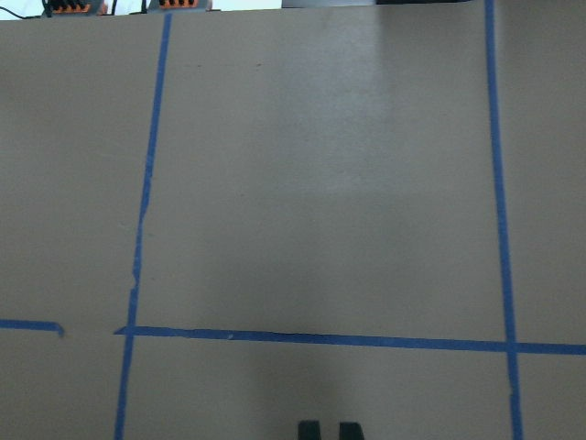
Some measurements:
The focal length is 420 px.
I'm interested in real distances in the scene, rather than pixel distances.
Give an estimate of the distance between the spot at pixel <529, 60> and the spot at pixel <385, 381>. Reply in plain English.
That's roughly 39.7 cm.
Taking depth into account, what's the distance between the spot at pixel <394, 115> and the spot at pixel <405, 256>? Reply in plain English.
~16.4 cm
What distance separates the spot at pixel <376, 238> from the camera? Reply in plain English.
It's about 46.1 cm away.
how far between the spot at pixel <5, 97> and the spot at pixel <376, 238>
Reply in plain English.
I'd say 51.0 cm.
